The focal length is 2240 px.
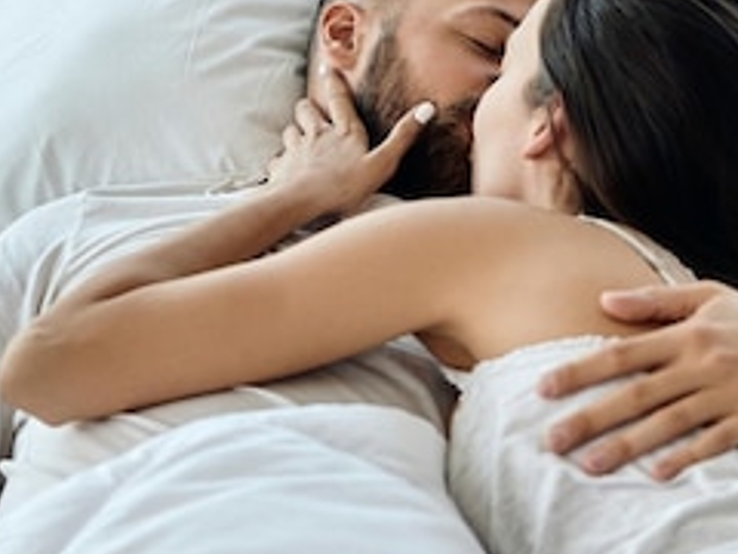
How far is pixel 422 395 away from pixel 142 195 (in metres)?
0.31

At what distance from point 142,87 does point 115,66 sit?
3 centimetres

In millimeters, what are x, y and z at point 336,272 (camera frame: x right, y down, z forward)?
(-20, -3, 1386)

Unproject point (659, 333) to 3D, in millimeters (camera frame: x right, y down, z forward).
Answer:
(173, 34, 1327)

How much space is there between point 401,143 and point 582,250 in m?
0.25

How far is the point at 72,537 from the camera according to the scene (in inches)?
49.0

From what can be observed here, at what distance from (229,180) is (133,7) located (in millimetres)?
225

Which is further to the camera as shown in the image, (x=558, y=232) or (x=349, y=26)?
(x=349, y=26)

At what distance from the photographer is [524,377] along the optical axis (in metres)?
1.35

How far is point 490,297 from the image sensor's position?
1382 mm

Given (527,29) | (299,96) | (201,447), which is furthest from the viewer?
(299,96)

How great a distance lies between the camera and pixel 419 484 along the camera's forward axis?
4.28 ft

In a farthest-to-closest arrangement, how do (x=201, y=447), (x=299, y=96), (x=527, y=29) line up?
(x=299, y=96)
(x=527, y=29)
(x=201, y=447)

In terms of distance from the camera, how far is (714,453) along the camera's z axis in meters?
1.29

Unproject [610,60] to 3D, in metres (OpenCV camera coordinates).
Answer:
(0.15, -0.14, 1.43)

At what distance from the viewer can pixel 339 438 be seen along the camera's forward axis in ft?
4.26

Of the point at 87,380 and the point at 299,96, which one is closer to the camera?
the point at 87,380

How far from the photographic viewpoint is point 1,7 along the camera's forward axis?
6.46 feet

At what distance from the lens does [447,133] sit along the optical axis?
64.5 inches

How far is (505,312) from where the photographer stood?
1.38 metres

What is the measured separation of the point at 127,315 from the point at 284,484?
207 millimetres

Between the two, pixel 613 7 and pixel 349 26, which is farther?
pixel 349 26

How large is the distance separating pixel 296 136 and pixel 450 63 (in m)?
0.13
